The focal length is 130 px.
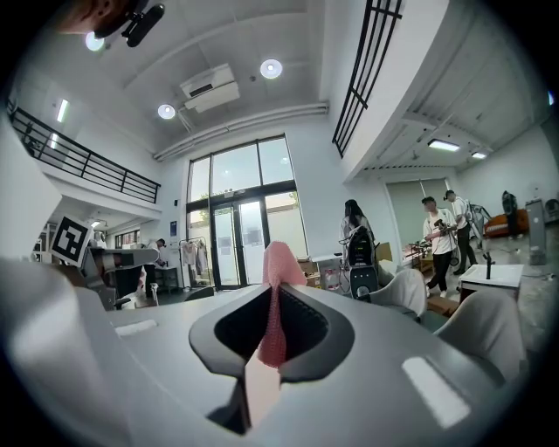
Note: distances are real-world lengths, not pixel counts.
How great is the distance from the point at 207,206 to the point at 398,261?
5.19 meters

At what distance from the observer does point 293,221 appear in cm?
321.2

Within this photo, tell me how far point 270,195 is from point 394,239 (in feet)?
10.69

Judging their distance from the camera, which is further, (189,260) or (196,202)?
(196,202)

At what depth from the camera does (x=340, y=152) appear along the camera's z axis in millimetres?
2896

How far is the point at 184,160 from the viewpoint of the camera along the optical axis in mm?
3755

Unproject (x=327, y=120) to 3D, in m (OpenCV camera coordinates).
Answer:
(1.469, -2.905, 3.201)

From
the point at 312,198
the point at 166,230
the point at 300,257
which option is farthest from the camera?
the point at 166,230

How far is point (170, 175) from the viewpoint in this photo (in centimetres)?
374.4

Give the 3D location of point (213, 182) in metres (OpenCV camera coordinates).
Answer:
(-1.947, -1.162, 3.719)

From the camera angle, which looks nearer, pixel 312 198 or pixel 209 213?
pixel 312 198

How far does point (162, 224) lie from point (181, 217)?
875 millimetres

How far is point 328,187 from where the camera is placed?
2.92 meters

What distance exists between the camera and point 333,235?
2727 millimetres

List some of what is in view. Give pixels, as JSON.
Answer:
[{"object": "pink cloth", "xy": [277, 262]}]

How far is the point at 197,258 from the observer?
2.88 metres

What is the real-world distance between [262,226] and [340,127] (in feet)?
10.03

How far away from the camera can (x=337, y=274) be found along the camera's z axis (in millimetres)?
2105
